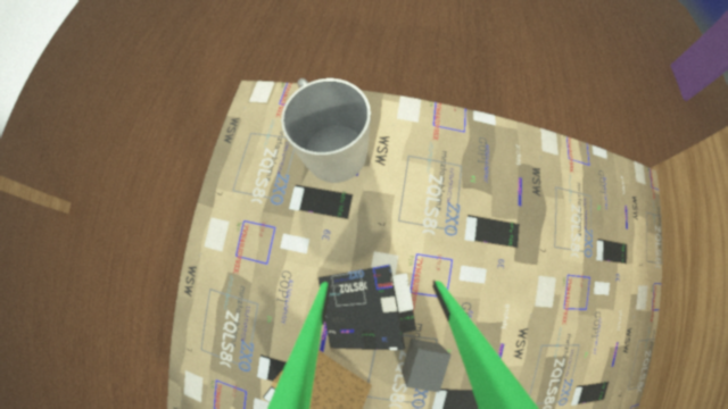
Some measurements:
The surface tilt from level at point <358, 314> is 36 deg.
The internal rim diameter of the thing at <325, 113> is 8 cm.
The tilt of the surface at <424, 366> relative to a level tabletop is 0 deg.
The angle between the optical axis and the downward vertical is 14 deg.
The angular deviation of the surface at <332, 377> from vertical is 25 deg.
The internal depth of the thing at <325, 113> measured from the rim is 9 cm.
